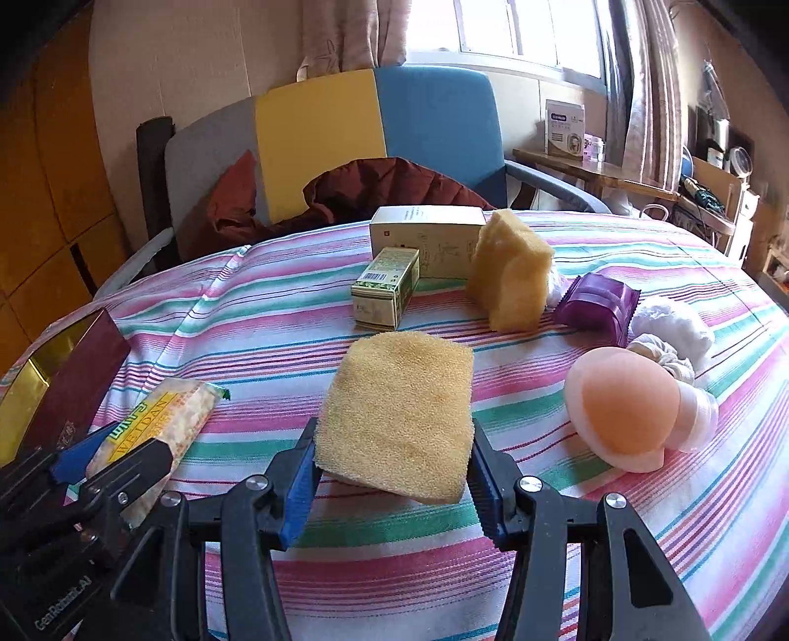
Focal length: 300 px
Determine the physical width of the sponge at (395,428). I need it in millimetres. 54 millimetres
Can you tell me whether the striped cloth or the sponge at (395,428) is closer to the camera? the sponge
